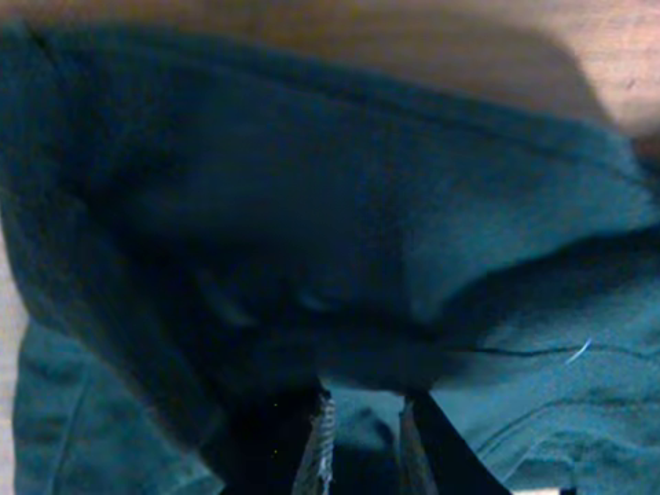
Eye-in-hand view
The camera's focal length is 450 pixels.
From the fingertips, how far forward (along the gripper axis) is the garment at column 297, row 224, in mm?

22 mm ahead.

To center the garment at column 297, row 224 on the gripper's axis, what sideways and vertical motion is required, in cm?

You'd move 1.3 cm left and 3.3 cm up.

